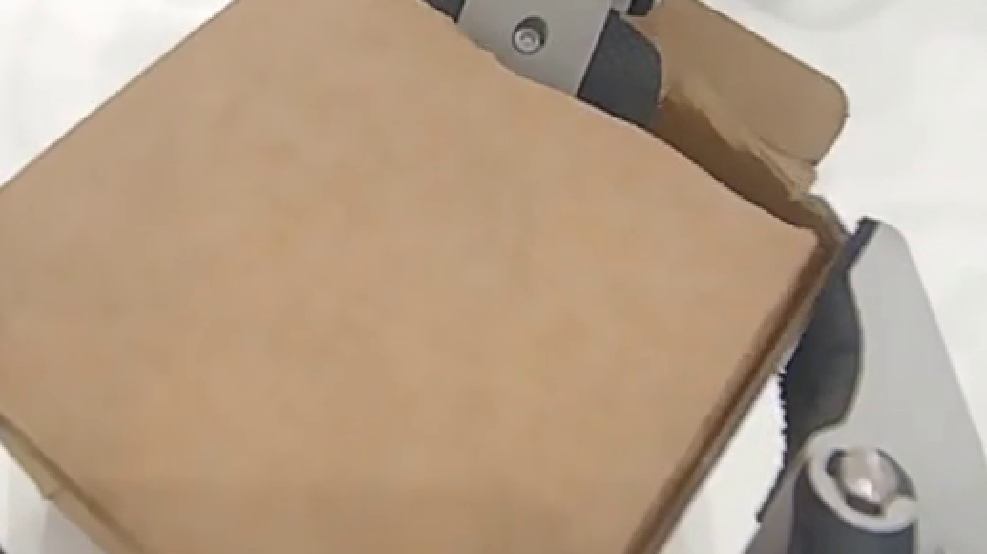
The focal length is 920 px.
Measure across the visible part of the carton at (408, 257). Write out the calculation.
Real size: about 8.4 cm
Endpoints: (186, 40), (678, 520)
Size in the image = sqrt((678 - 186)^2 + (520 - 40)^2) = 687 px
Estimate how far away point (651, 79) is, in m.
0.153
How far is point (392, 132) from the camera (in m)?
0.117
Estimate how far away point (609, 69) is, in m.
0.151
